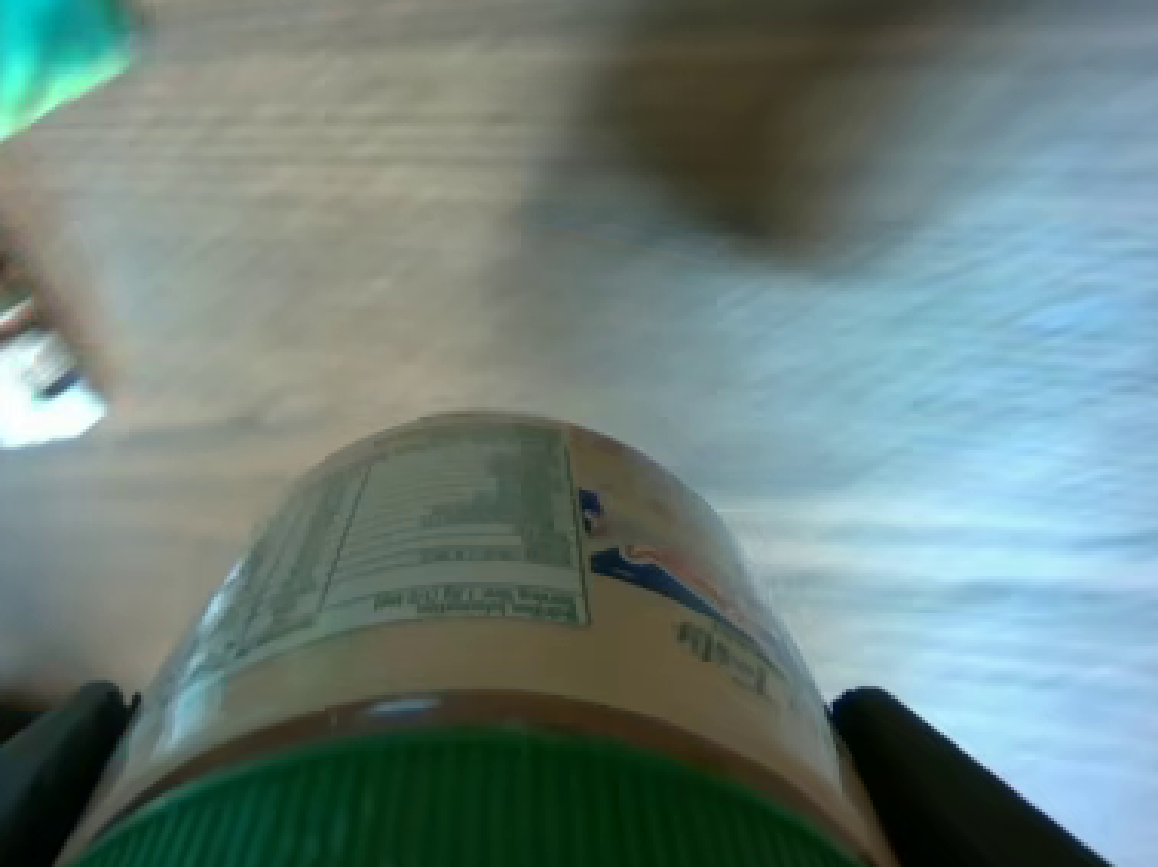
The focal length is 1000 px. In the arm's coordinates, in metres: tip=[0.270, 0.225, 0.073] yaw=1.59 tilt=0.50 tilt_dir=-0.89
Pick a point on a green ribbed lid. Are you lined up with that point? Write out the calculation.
Green ribbed lid: pixel (448, 828)
Where the gripper would land: (728, 280)
Gap right in the picture ≈ 0.006 m, ignoring height (the point only appears left of the landing spot because of the viewpoint)
Gap up in the picture ≈ 0.031 m, ignoring height (the point only appears below the landing spot because of the viewpoint)
Picture right, in the arm's axes = (cos(yaw), sin(yaw)) = (cos(1.59), sin(1.59)) = (-0.019, 1.000)
Picture up, in the arm's axes = (-sin(yaw), cos(yaw)) = (-1.000, -0.019)
Move = gap right · picture right + gap up · picture up = 0.006 · (-0.019, 1.000) + 0.031 · (-1.000, -0.019) = (-0.031, 0.005) m
Target = tip + move = (0.270, 0.225) + (-0.031, 0.005) = (0.239, 0.230) m
Distance to move = √((-0.031)² + 0.005²) = 0.031 m
Lined up (within 0.02 m)? 0.031 ≥ 0.02, so no
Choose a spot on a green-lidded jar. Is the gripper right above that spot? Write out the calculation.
Green-lidded jar: pixel (482, 730)
Where the gripper would land: (728, 280)
Gap right in the picture ≈ 0.005 m, ignoring height (the point only appears left of the landing spot because of the viewpoint)
Gap up in the picture ≈ 0.031 m, ignoring height (the point only appears below the landing spot because of the viewpoint)
Picture right, in the arm's axes = (cos(yaw), sin(yaw)) = (cos(1.59), sin(1.59)) = (-0.019, 1.000)
Picture up, in the arm's axes = (-sin(yaw), cos(yaw)) = (-1.000, -0.019)
Move = gap right · picture right + gap up · picture up = 0.005 · (-0.019, 1.000) + 0.031 · (-1.000, -0.019) = (-0.031, 0.004) m
Target = tip + move = (0.270, 0.225) + (-0.031, 0.004) = (0.239, 0.229) m
Distance to move = √((-0.031)² + 0.004²) = 0.031 m
Lined up (within 0.02 m)? 0.031 ≥ 0.02, so no
